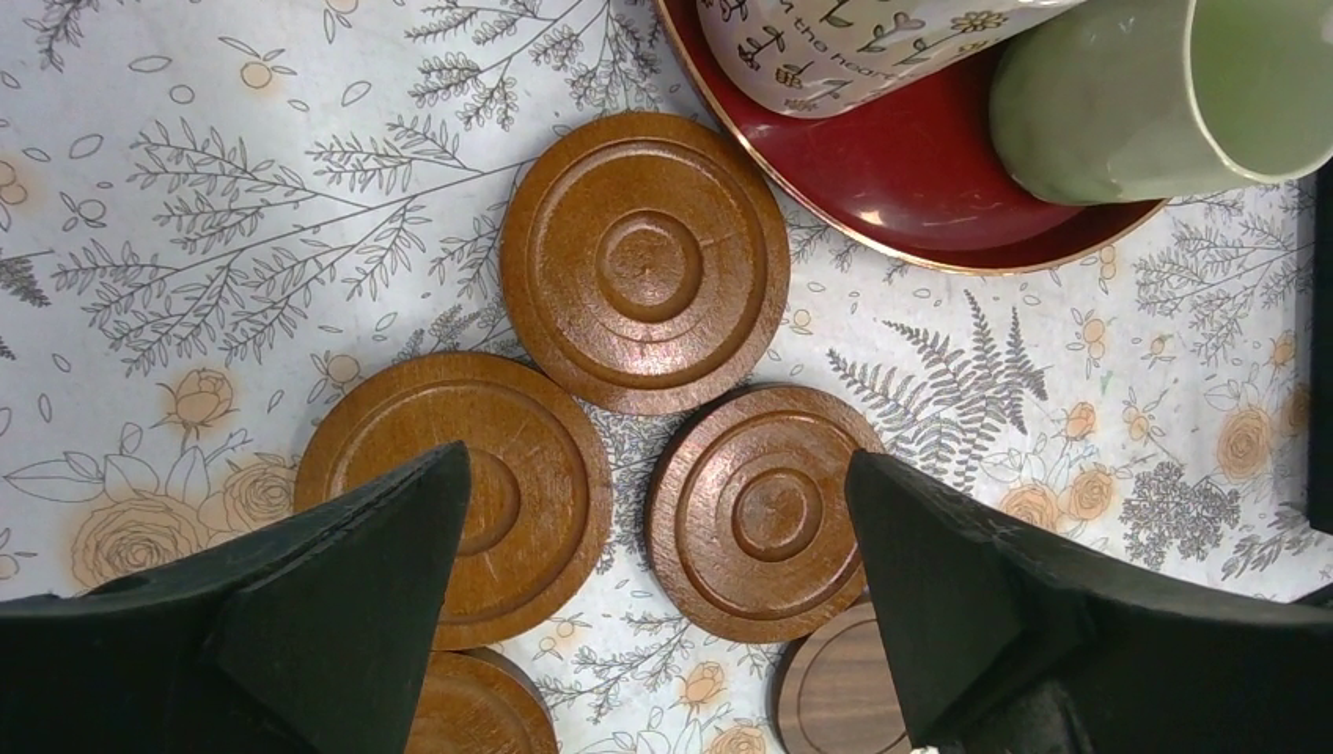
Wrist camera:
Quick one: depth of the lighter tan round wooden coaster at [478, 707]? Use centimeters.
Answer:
I'd say 25.3 cm.
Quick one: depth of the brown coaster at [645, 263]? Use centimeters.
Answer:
I'd say 25.1 cm.
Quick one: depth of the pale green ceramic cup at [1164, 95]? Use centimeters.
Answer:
I'd say 21.2 cm.
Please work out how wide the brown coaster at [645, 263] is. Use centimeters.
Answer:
roughly 10.7 cm
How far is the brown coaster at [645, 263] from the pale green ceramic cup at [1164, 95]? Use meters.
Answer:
My estimate is 0.177 m.
